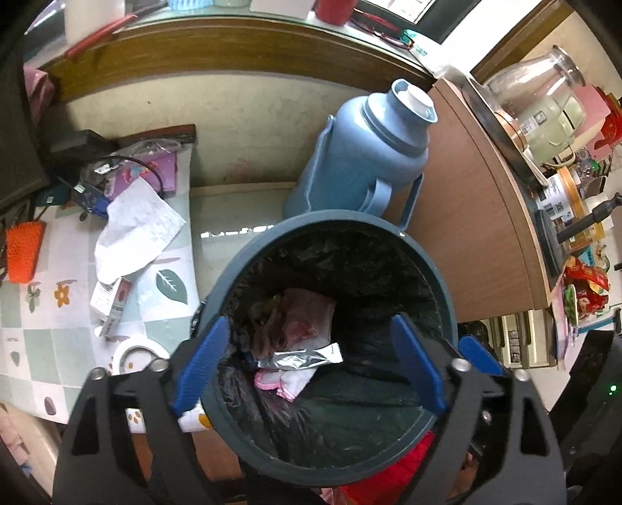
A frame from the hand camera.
Query: Find a dark blue trash bin and give the pixel.
Result: (431, 270)
